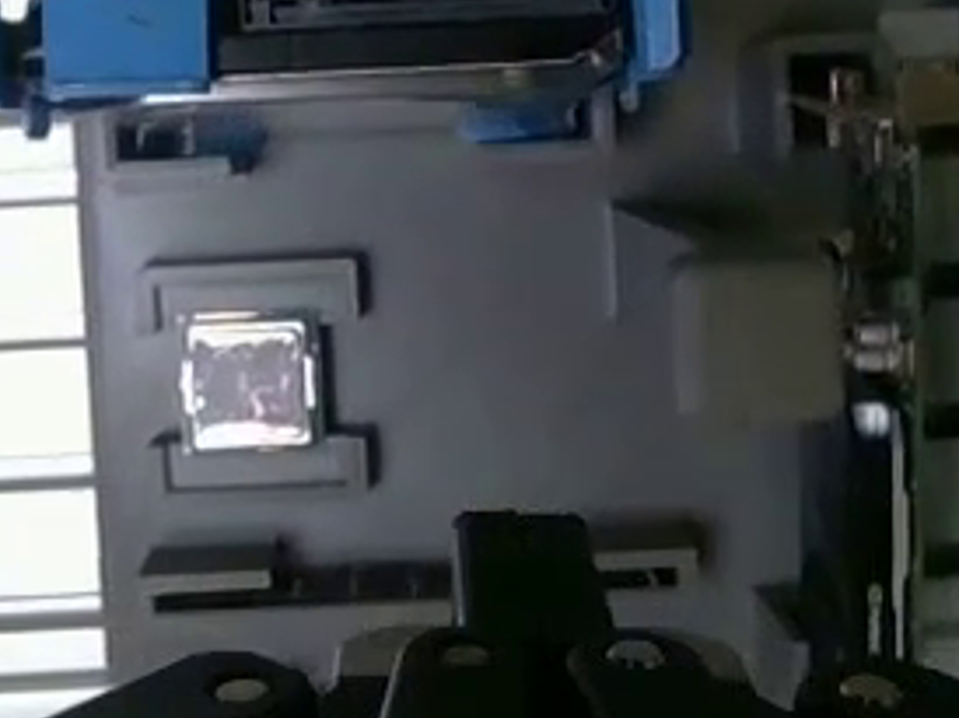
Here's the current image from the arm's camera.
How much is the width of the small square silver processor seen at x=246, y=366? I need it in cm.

3.5

